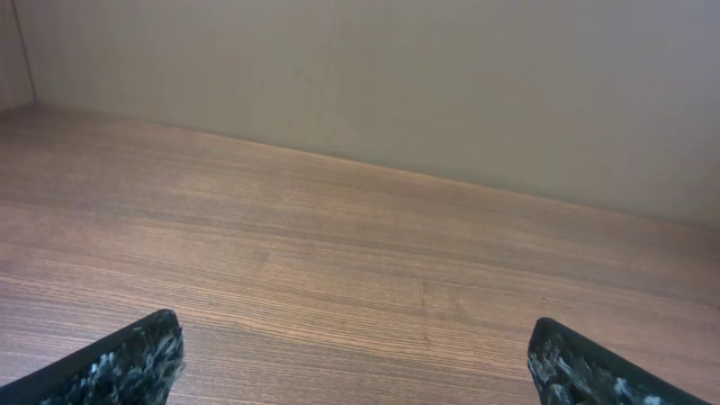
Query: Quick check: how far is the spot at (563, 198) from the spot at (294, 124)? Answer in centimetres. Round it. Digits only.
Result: 50
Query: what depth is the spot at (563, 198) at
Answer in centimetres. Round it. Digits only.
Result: 66
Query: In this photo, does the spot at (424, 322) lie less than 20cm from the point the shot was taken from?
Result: Nope
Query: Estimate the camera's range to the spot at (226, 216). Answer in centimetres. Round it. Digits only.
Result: 42
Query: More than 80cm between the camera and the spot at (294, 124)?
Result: Nope
